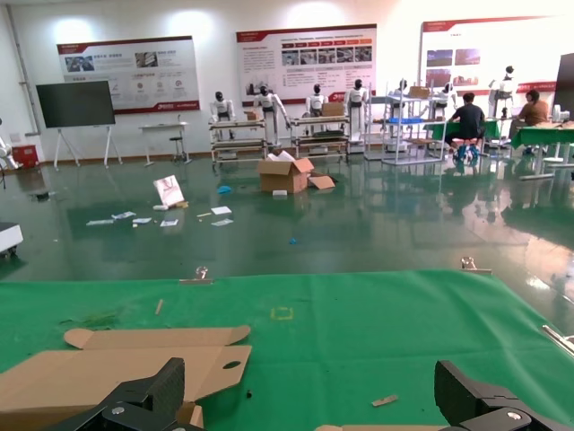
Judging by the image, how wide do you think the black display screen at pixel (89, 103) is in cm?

around 74.2 cm

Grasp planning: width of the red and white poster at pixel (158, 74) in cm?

around 119.8 cm

